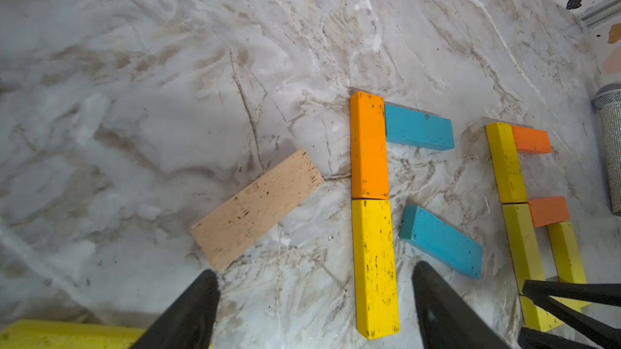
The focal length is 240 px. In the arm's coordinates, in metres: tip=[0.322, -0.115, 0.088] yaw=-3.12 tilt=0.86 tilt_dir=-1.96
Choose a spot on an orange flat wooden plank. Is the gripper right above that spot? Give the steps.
Orange flat wooden plank: pixel (368, 144)
Going straight down, the gripper lands at: (258, 255)
Gap right in the image ≈ 0.086 m
Gap up in the image ≈ 0.079 m
Image right, in the arm's axes = (cos(yaw), sin(yaw)) = (cos(-3.12), sin(-3.12)) = (-1.000, -0.022)
Image up, in the arm's axes = (-sin(yaw), cos(yaw)) = (0.022, -1.000)
Move = gap right × image right + gap up × image up = 0.086 × (-1.000, -0.022) + 0.079 × (0.022, -1.000) = (-0.084, -0.081) m
Goal = tip + move = (0.322, -0.115) + (-0.084, -0.081) = (0.238, -0.196) m
Length of the move = √((-0.084)² + (-0.081)²) = 0.117 m
Lined up (within 0.02 m)? 0.117 ≥ 0.02, so no
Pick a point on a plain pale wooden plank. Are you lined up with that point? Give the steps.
Plain pale wooden plank: pixel (257, 210)
Going straight down, the gripper lands at: (258, 255)
Gap right in the image ≈ -0.005 m
Gap up in the image ≈ 0.027 m
Image right, in the arm's axes = (cos(yaw), sin(yaw)) = (cos(-3.12), sin(-3.12)) = (-1.000, -0.022)
Image up, in the arm's axes = (-sin(yaw), cos(yaw)) = (0.022, -1.000)
Move = gap right × image right + gap up × image up = -0.005 × (-1.000, -0.022) + 0.027 × (0.022, -1.000) = (0.006, -0.027) m
Goal = tip + move = (0.322, -0.115) + (0.006, -0.027) = (0.328, -0.142) m
Length of the move = √(0.006² + (-0.027)²) = 0.028 m
Lined up (within 0.02 m)? 0.028 ≥ 0.02, so no
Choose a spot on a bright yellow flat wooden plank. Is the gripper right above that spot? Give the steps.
Bright yellow flat wooden plank: pixel (375, 267)
Going straight down, the gripper lands at: (258, 255)
Gap right in the image ≈ 0.086 m
Gap up in the image ≈ -0.011 m
Image right, in the arm's axes = (cos(yaw), sin(yaw)) = (cos(-3.12), sin(-3.12)) = (-1.000, -0.022)
Image up, in the arm's axes = (-sin(yaw), cos(yaw)) = (0.022, -1.000)
Move = gap right × image right + gap up × image up = 0.086 × (-1.000, -0.022) + (-0.011) × (0.022, -1.000) = (-0.086, 0.009) m
Goal = tip + move = (0.322, -0.115) + (-0.086, 0.009) = (0.236, -0.106) m
Length of the move = √((-0.086)² + 0.009²) = 0.086 m
Lined up (within 0.02 m)? 0.086 ≥ 0.02, so no
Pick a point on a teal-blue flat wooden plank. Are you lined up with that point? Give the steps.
Teal-blue flat wooden plank: pixel (418, 127)
Going straight down, the gripper lands at: (258, 255)
Gap right in the image ≈ 0.146 m
Gap up in the image ≈ 0.102 m
Image right, in the arm's axes = (cos(yaw), sin(yaw)) = (cos(-3.12), sin(-3.12)) = (-1.000, -0.022)
Image up, in the arm's axes = (-sin(yaw), cos(yaw)) = (0.022, -1.000)
Move = gap right × image right + gap up × image up = 0.146 × (-1.000, -0.022) + 0.102 × (0.022, -1.000) = (-0.144, -0.105) m
Goal = tip + move = (0.322, -0.115) + (-0.144, -0.105) = (0.178, -0.220) m
Length of the move = √((-0.144)² + (-0.105)²) = 0.178 m
Lined up (within 0.02 m)? 0.178 ≥ 0.02, so no
